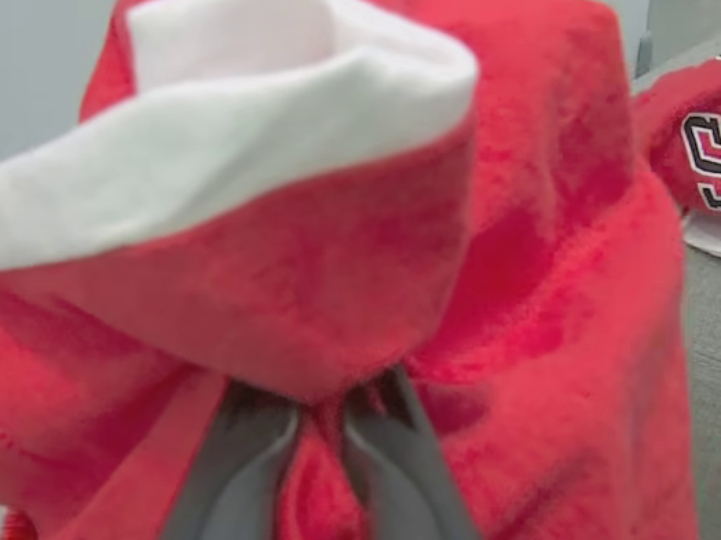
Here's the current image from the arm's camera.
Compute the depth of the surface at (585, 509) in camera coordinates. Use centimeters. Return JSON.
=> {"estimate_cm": 8.8}
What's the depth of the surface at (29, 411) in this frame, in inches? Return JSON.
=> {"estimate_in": 3.7}
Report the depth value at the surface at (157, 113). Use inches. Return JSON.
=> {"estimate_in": 2.6}
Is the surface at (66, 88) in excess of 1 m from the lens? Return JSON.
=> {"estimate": false}
